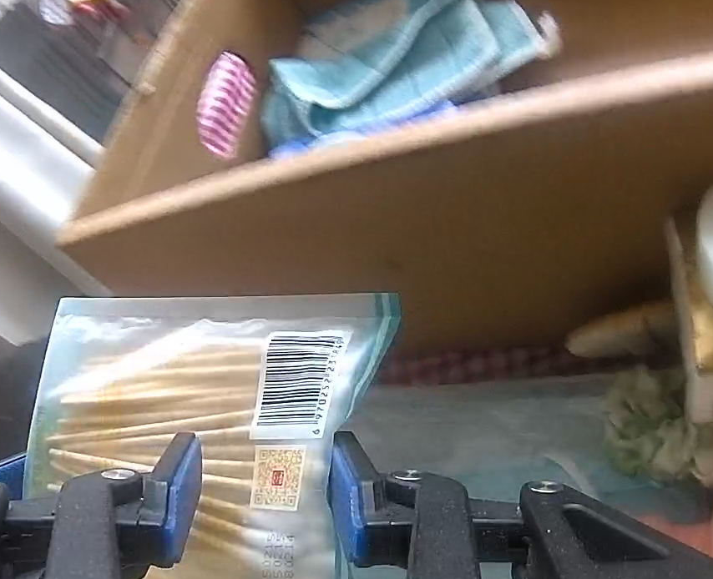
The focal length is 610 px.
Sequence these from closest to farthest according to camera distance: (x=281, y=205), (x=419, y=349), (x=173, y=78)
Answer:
(x=281, y=205) < (x=419, y=349) < (x=173, y=78)

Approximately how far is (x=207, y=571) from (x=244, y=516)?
0.052 ft

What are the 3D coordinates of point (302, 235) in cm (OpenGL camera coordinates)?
(-1.7, 1.7, -20.0)

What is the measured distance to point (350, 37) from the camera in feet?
1.257

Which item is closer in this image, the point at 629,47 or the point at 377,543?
the point at 377,543

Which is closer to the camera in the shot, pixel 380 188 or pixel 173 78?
pixel 380 188

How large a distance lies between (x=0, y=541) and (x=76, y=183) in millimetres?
1172

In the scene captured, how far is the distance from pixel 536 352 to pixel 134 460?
15.5 cm

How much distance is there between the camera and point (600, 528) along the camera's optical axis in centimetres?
8.4

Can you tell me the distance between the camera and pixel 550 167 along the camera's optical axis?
0.508 feet

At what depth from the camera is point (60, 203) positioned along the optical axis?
106.8cm

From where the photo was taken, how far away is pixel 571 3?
32.6cm

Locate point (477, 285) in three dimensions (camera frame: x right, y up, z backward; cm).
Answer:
(4.1, 0.1, -21.0)

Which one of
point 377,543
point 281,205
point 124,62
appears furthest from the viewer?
point 124,62

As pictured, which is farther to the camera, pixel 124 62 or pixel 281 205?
pixel 124 62

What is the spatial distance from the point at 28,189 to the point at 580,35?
3.299ft

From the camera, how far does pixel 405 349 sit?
261 millimetres

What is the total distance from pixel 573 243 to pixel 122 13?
2.073m

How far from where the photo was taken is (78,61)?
1.418 meters

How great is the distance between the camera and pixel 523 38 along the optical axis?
293 millimetres

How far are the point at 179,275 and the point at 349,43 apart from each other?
0.714 feet

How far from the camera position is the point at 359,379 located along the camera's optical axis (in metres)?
0.147

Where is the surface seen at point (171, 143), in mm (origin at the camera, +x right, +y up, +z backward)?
(-92, 74, -303)
